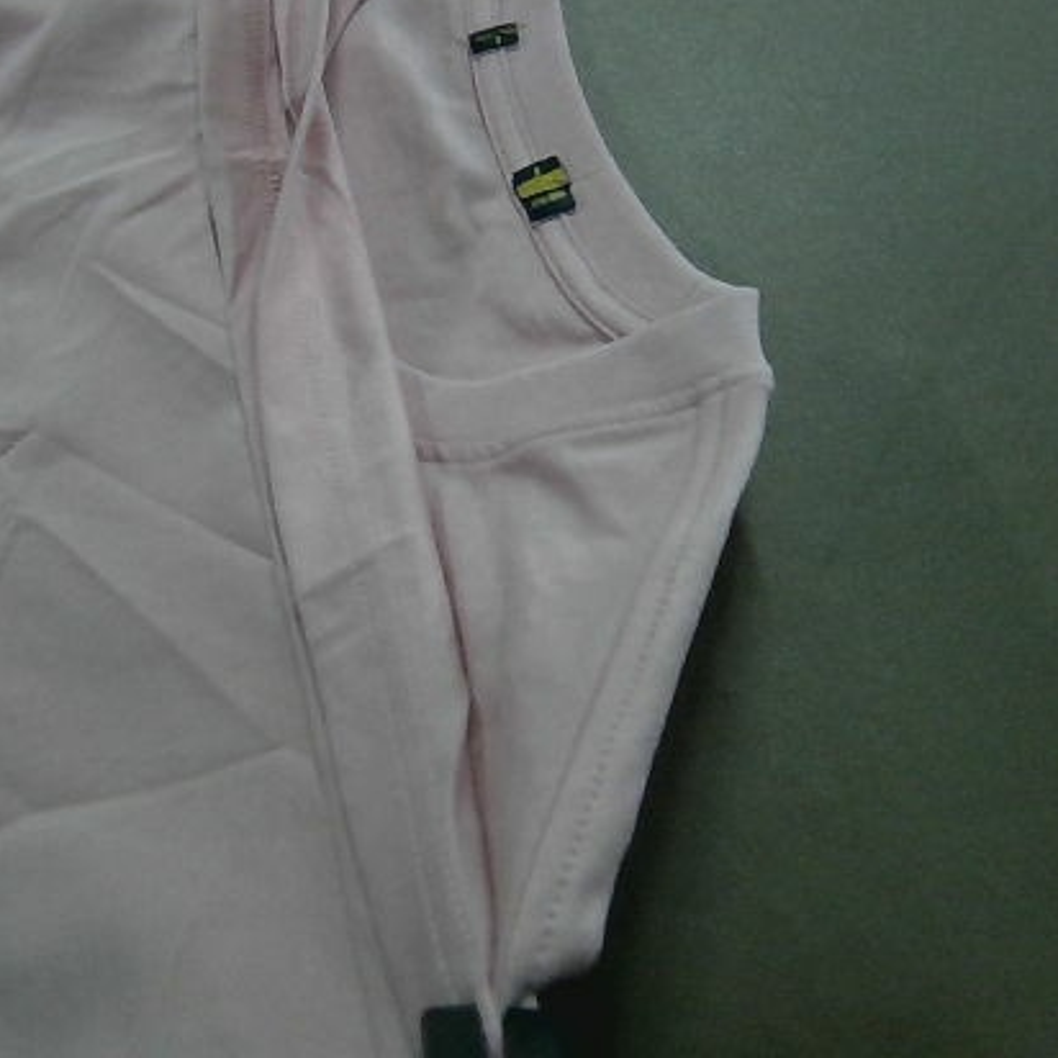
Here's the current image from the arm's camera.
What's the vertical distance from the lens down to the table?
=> 24.1 centimetres
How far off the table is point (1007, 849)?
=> 0.0 centimetres
